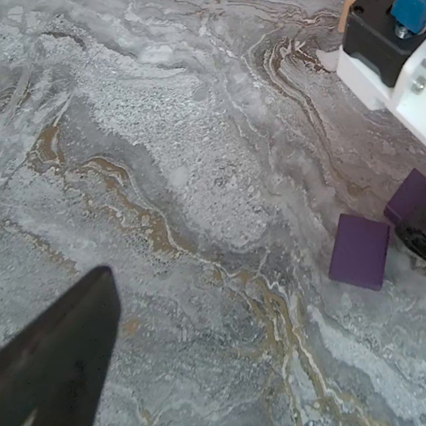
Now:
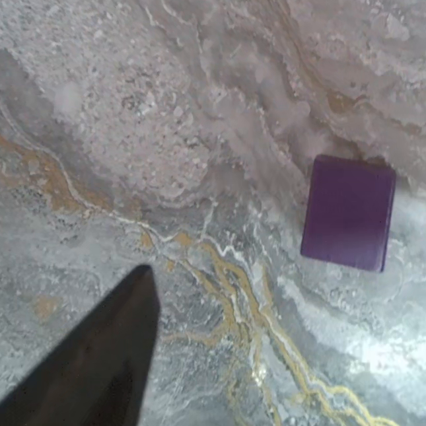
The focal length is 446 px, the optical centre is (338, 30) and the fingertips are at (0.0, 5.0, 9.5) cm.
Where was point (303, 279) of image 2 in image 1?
[325, 307]
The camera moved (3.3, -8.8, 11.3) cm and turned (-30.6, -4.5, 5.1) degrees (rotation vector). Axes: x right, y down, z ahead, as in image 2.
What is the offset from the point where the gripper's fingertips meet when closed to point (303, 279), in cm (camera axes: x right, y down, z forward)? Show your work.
In image 1: (325, 307)
Lens distortion: small
Without the rotation = (325, 307) rotated by (30.6, 4.5, -5.1) degrees = (371, 39)
Parallax in y = 39 - 279 = -240 px
Pixels from centre = 39 - 30 = 9 px
Depth = (focal length * move down - pixels from centre * move ahead) / parallax = (446 * (-8.8) - 9 * 11.3) / (-240) = (-3924.8 - 101.7) / (-240) = -4026.5 / (-240) = 16.8 cm
Right of the camera: about -1.3 cm
Down from the camera: about 8.8 cm
From the fingertips = (right, down, depth) - fingertips = (-1.3, 8.8, 16.8) - (0.0, 5.0, 9.5) = (-1.3, 3.8, 7.3) cm
If I closed now, would that point be between the fingertips? no
